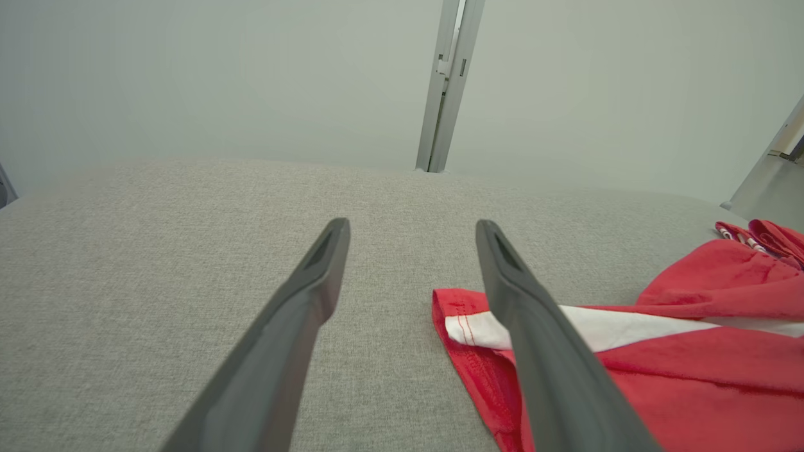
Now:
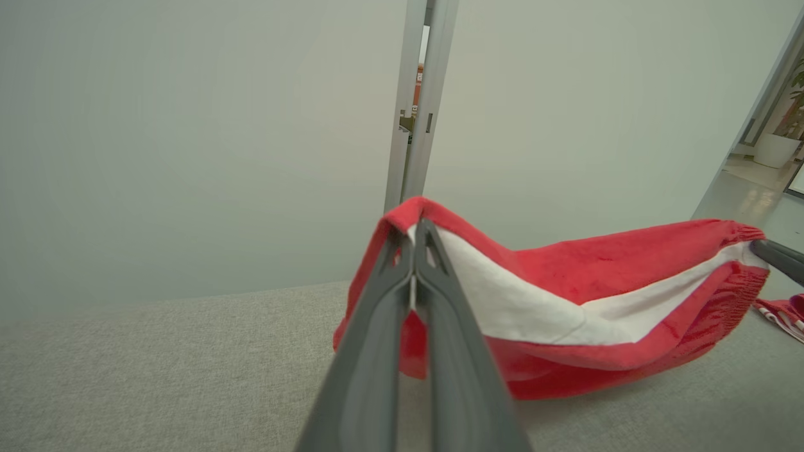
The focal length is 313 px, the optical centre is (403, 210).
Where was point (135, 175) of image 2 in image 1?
[237, 91]
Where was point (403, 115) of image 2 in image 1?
[440, 59]
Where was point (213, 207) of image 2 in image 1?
[288, 123]
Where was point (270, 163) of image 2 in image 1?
[332, 91]
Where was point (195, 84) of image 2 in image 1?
[284, 24]
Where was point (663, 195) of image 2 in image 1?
[699, 167]
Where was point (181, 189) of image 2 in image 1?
[268, 106]
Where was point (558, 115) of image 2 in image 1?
[585, 71]
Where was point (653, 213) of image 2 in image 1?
[686, 184]
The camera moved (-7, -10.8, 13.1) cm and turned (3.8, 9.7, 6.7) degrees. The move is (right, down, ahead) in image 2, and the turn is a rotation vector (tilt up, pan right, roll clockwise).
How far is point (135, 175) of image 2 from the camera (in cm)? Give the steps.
Match in image 1: (237, 91)
Lens distortion: too large to triangulate
Depth: about 46.0 cm
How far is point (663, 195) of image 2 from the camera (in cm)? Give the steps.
Match in image 1: (699, 167)
Lens distortion: too large to triangulate
Depth: about 87.6 cm
